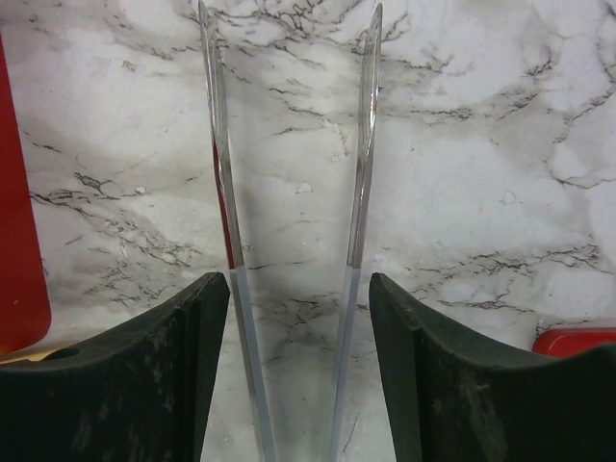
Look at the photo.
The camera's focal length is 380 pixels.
<question>farther from camera: the spot at pixel (464, 375) than the spot at pixel (321, 266)?</question>
<answer>nope</answer>
<question>Depth-wise, the spot at pixel (55, 368) or the spot at pixel (471, 22): which comes first?</question>
<answer>the spot at pixel (55, 368)</answer>
<question>For this photo, is the spot at pixel (148, 445) or the spot at pixel (448, 255) closer to the camera?</question>
<answer>the spot at pixel (148, 445)</answer>
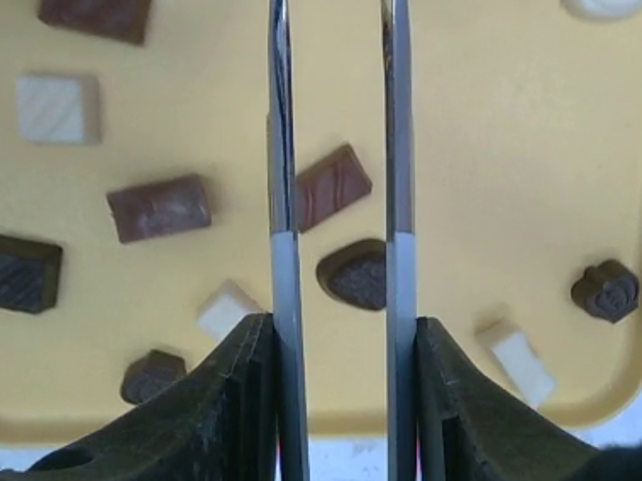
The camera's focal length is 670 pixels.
<question>farther from camera: the spot at pixel (451, 412) than the spot at pixel (251, 170)?</question>
<answer>nope</answer>
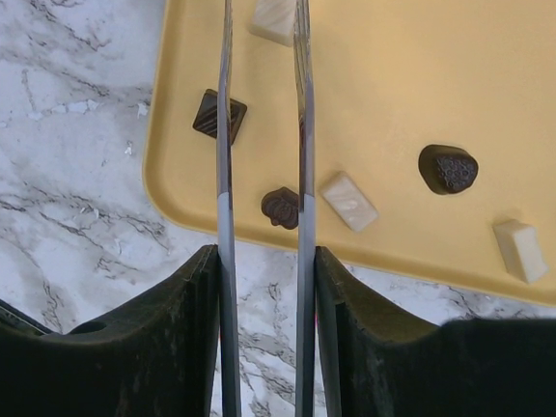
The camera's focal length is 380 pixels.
<question>farther from camera: the spot at pixel (51, 266) than the spot at pixel (208, 113)?</question>
<answer>yep</answer>
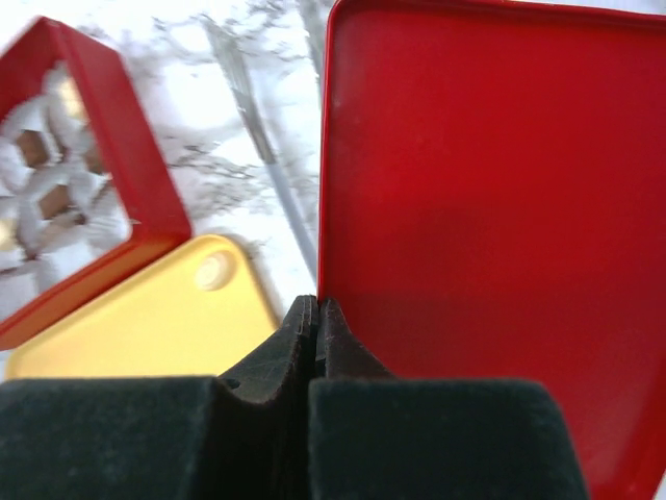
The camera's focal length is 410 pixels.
<question>farther from camera: the spot at pixel (18, 176) than the spot at pixel (464, 366)?</question>
<answer>yep</answer>
